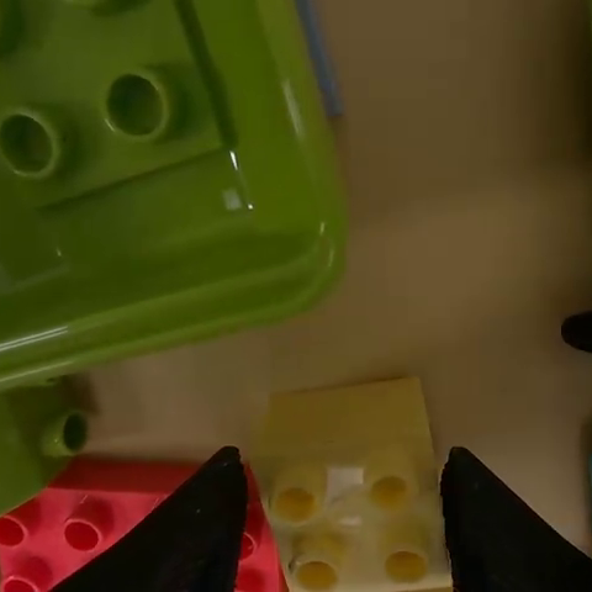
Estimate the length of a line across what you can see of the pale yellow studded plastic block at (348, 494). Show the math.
True span ≈ 3.0 cm
Opposite edges: (264, 505), (437, 483)
Span in pixels = √((437 - 264)² + (505 - 483)²) = 174 px
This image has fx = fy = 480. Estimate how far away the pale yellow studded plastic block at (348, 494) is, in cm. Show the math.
Distance from the camera = focal length · true span / span in pixels = 480 · 3.0 / 174 = 8.3 cm
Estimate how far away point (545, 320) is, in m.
0.09
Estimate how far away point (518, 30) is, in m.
0.07
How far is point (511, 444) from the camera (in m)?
0.10
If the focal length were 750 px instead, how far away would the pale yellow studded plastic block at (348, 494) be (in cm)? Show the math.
Distance from the camera = focal length · true span / span in pixels = 750 · 3.0 / 174 = 12.9 cm
